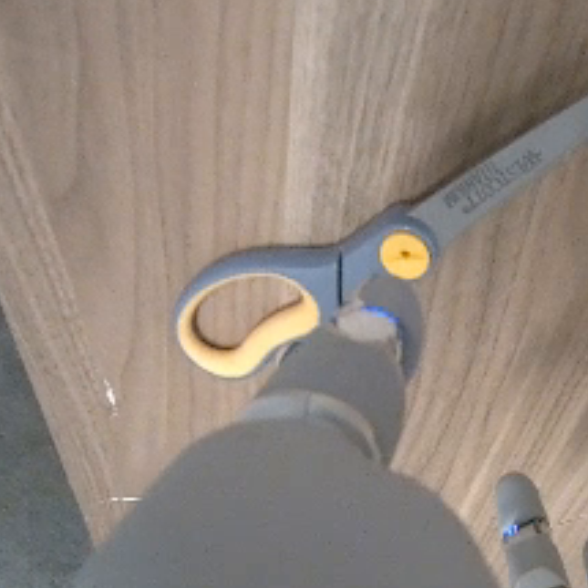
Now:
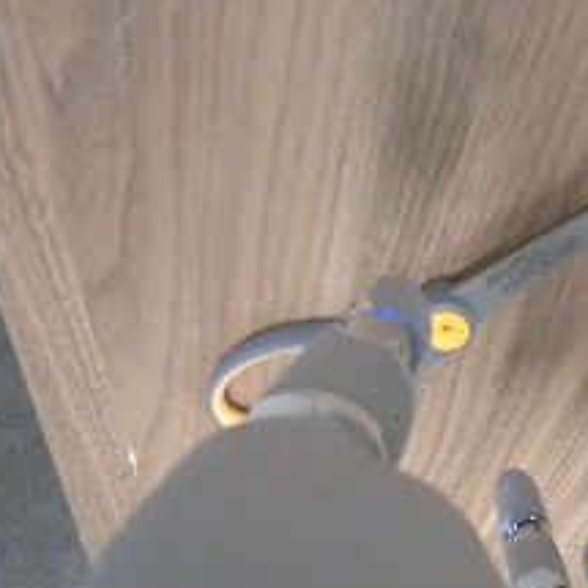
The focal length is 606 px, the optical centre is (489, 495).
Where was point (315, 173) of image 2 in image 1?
[264, 76]
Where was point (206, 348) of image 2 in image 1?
[172, 274]
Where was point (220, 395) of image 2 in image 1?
[186, 323]
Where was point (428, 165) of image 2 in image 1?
[378, 68]
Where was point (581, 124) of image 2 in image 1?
[536, 21]
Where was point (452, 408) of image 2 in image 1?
[424, 355]
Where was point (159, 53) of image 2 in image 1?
out of view
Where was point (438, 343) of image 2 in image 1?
[398, 270]
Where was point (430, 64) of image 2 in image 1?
out of view
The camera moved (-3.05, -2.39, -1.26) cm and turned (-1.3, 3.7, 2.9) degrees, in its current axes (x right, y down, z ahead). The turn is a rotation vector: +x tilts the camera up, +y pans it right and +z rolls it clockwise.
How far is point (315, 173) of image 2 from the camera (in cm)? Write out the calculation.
Match in image 1: (264, 76)
Lens distortion: small, but non-square pixels can throw off triangulation
Estimated depth ≈ 18.3 cm
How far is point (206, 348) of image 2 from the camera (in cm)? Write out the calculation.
Match in image 1: (172, 274)
Lens distortion: small, but non-square pixels can throw off triangulation
Estimated depth ≈ 23.4 cm
